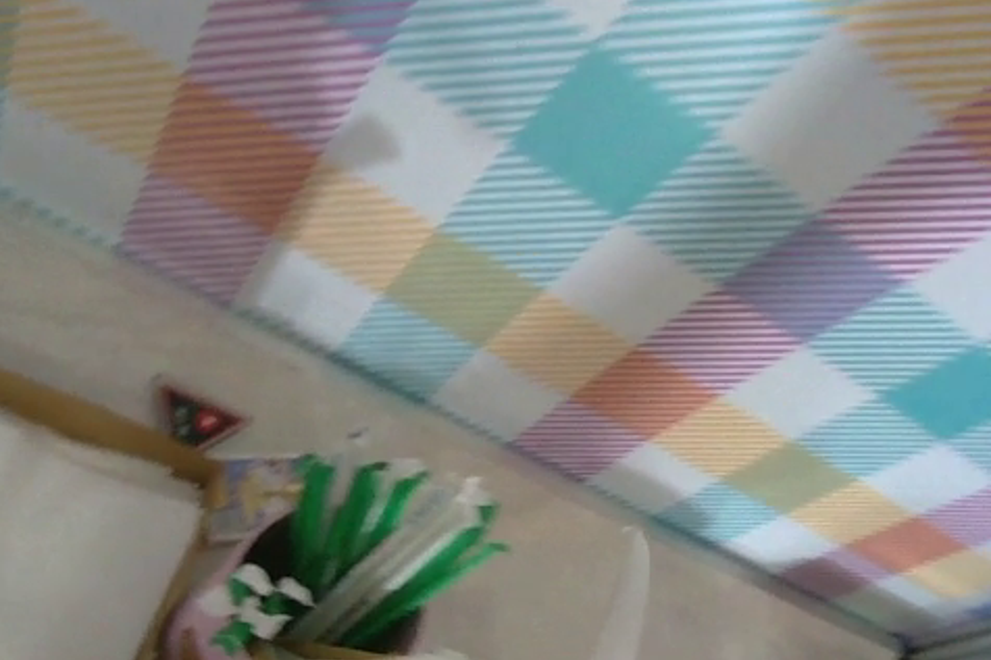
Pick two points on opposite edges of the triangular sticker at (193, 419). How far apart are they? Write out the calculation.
True span: about 5.1 cm
Endpoints: (156, 401), (227, 436)
Span in pixels = sqrt((227 - 156)^2 + (436 - 401)^2) = 79 px
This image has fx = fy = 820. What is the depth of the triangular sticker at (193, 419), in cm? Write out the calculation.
Distance = focal length * true span / span in pixels = 820 * 5.1 / 79 = 52.9 cm
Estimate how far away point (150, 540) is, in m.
0.491
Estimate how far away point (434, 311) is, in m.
0.622
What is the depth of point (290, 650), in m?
0.428
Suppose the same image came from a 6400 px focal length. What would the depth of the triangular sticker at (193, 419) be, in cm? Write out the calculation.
Distance = focal length * true span / span in pixels = 6400 * 5.1 / 79 = 413.2 cm
